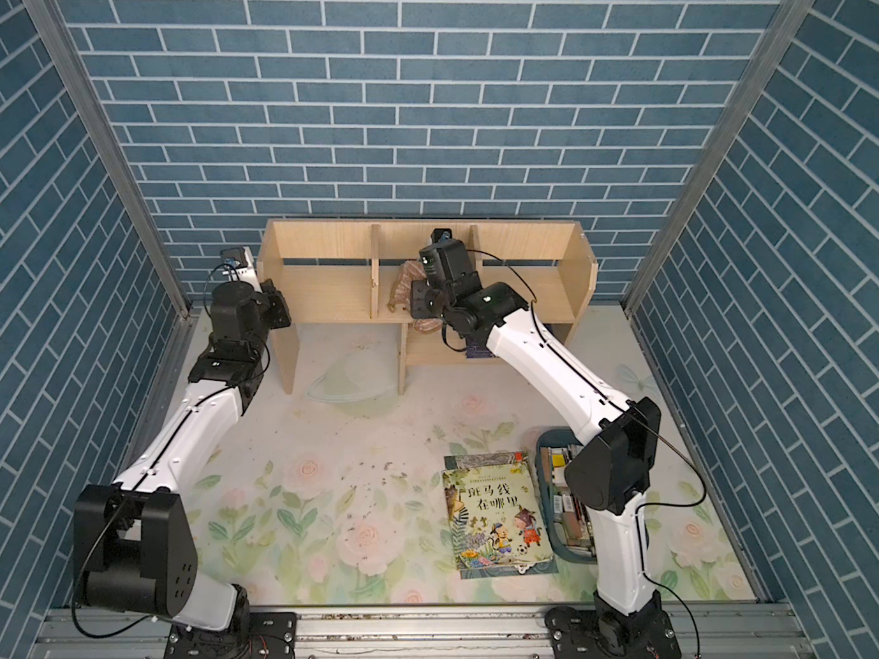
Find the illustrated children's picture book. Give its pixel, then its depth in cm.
(500, 531), 85.1 cm
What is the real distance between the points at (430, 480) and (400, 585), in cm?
19.9
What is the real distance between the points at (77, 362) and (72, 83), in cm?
49.0
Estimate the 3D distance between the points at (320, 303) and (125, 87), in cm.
52.7
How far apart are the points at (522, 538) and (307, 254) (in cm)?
66.4
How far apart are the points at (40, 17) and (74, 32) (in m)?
0.049
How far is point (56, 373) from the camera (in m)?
0.786
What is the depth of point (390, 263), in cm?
90.4
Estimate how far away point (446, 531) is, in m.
0.861
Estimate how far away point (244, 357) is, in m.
0.641
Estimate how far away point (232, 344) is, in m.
0.638
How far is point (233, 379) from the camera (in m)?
0.600
